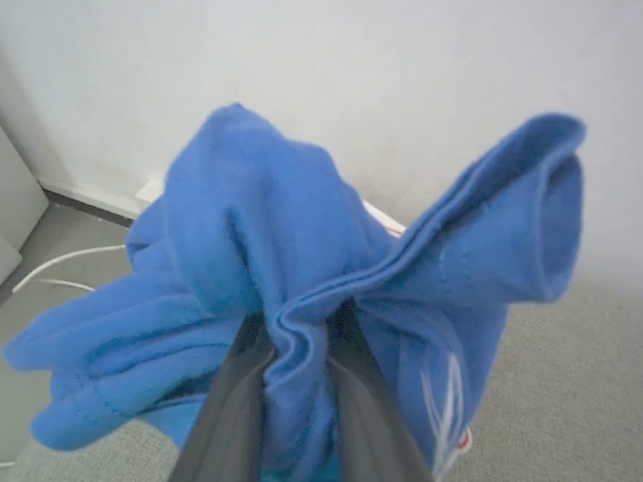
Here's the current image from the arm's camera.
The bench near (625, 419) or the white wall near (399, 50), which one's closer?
the bench
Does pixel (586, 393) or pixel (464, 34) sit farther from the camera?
pixel (464, 34)
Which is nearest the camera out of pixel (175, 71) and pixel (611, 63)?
pixel (611, 63)
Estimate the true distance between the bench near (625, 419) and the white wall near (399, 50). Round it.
38 cm
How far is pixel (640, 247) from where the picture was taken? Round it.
43 cm
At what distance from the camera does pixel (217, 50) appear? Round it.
43 cm
